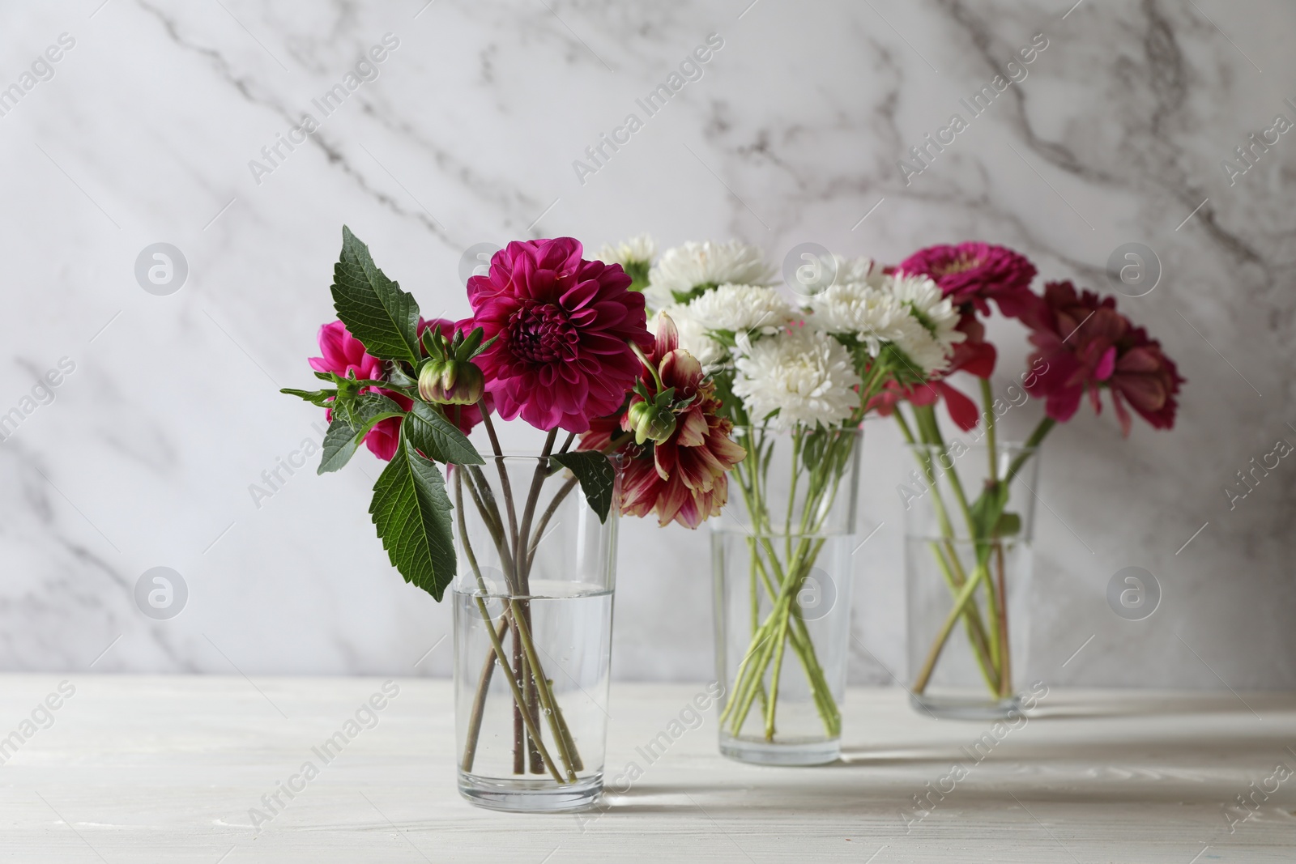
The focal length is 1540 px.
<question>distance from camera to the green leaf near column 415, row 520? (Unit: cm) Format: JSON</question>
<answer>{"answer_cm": 59.5}</answer>
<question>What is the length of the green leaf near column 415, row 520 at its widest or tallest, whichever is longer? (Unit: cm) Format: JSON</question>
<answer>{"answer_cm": 6.7}</answer>
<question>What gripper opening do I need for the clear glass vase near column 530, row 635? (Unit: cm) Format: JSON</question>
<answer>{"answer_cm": 6.4}</answer>
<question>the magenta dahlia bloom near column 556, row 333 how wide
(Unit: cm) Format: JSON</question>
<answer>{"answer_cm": 7.6}</answer>
